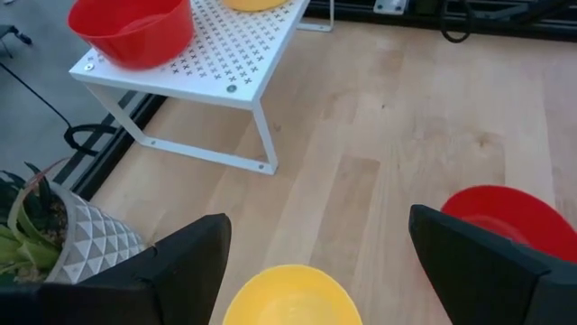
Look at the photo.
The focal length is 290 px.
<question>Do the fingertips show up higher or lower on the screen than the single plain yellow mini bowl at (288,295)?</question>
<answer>In the photo, the fingertips appear higher than the single plain yellow mini bowl at (288,295).</answer>
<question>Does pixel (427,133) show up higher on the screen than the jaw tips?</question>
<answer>Yes.</answer>
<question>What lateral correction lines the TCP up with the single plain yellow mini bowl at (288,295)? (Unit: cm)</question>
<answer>For the single plain yellow mini bowl at (288,295): 1.3 cm to the left.</answer>
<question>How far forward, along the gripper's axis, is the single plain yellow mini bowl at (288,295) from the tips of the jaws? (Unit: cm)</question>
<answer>12.6 cm more.</answer>
